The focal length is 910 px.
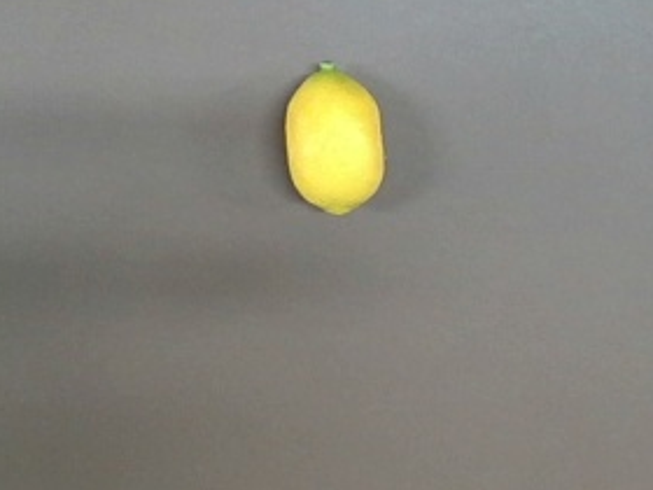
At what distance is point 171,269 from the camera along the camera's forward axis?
621 millimetres

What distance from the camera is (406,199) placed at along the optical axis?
0.601 meters

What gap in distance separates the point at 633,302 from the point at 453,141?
16.8cm

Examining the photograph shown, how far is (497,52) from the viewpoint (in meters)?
0.573

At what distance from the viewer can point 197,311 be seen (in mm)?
629

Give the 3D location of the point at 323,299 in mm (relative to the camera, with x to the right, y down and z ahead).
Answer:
(-2, 37, 622)

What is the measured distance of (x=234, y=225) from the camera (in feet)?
2.005

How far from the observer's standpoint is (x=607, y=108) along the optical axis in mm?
579

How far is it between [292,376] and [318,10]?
251 millimetres

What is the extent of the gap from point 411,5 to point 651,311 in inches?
10.43

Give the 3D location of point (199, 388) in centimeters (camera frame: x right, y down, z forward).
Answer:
(-8.8, 10.0, 64.3)

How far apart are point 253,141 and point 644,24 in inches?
10.42

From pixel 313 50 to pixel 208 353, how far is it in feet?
0.726

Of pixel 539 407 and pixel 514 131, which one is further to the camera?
pixel 539 407

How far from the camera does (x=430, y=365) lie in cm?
63.1

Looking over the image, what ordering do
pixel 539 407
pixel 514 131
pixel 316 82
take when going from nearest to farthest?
1. pixel 316 82
2. pixel 514 131
3. pixel 539 407

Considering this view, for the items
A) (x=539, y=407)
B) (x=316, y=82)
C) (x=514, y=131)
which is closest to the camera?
(x=316, y=82)

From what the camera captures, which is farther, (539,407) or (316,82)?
(539,407)

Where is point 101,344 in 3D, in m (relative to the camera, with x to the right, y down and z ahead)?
(-0.155, 0.068, 0.638)

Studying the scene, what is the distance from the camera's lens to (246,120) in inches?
23.30

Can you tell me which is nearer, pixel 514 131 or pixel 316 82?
pixel 316 82

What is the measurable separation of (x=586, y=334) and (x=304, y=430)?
209 mm

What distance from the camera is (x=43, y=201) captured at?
2.008ft
